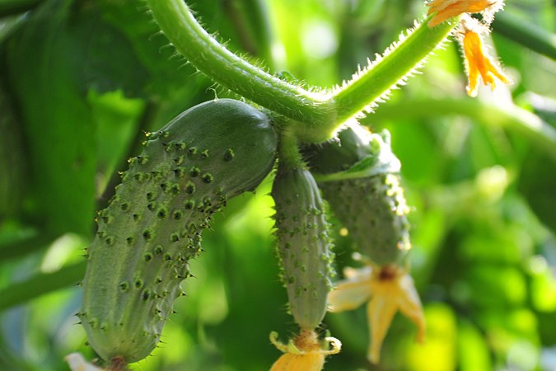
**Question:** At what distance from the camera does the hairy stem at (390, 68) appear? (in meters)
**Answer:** It's about 0.308 m away.

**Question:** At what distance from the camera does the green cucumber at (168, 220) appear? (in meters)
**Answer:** It's about 0.299 m away.

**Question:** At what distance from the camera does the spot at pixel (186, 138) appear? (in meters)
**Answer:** It's about 0.308 m away.

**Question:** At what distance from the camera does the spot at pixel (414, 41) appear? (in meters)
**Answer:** It's about 0.305 m away.

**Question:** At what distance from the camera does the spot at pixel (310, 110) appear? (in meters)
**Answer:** It's about 0.312 m away.

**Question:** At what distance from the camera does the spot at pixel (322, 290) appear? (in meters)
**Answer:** It's about 0.317 m away.

